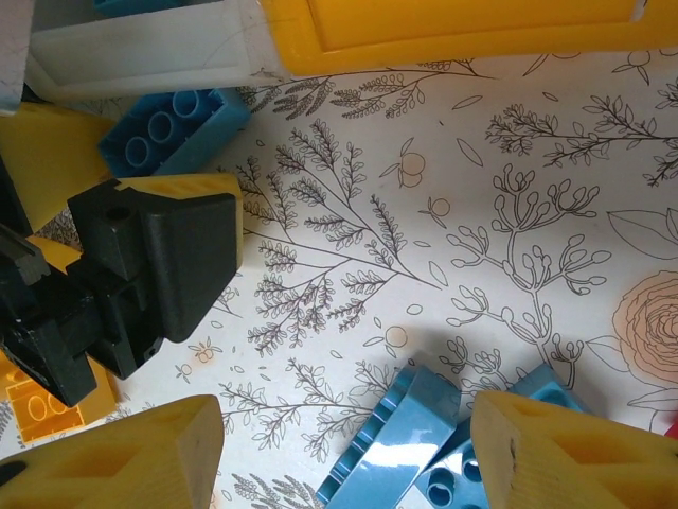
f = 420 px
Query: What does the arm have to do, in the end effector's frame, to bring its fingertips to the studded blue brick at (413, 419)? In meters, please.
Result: The hand-frame displacement from the fingertips to the studded blue brick at (413, 419) is 0.023 m right, 0.036 m down and 0.031 m forward.
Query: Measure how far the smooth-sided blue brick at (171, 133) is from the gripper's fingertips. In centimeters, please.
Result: I estimate 13.6 cm.
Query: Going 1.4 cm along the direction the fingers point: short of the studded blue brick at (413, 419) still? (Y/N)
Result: Y
